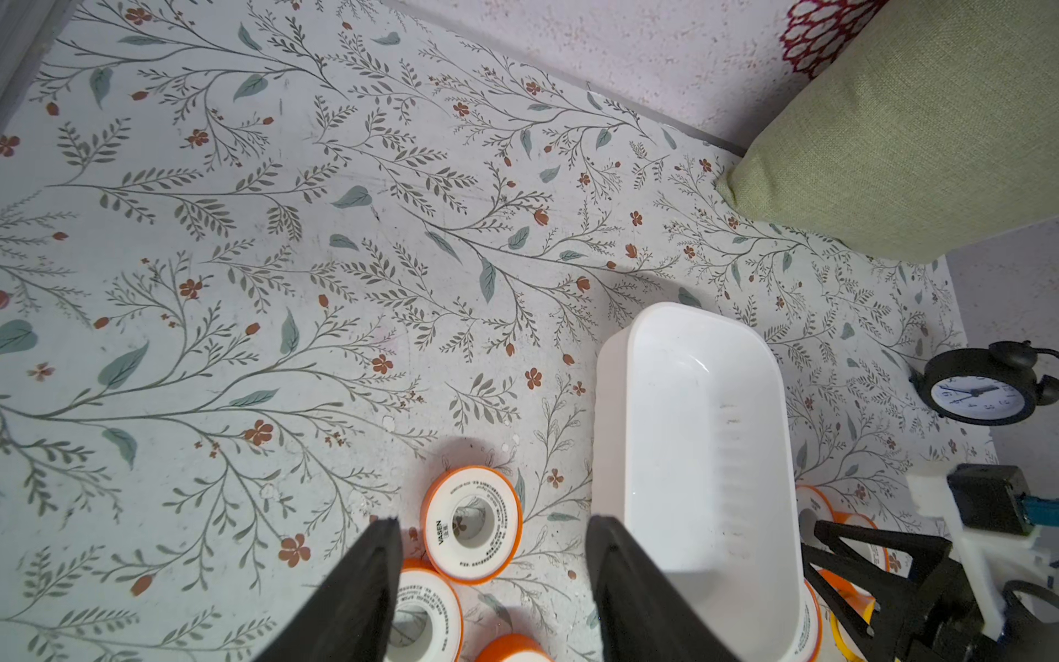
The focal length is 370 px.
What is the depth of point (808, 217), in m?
0.426
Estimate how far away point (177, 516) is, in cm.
22.5
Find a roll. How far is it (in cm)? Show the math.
Pixel: (472, 508)
Edge pixels: (422, 525), (522, 525)
Span in pixels = 522 - 422 = 100 px
True span: about 7.1 cm
Depth = focal length * true span / span in pixels = 370 * 7.1 / 100 = 26.3 cm
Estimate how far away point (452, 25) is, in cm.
38.3
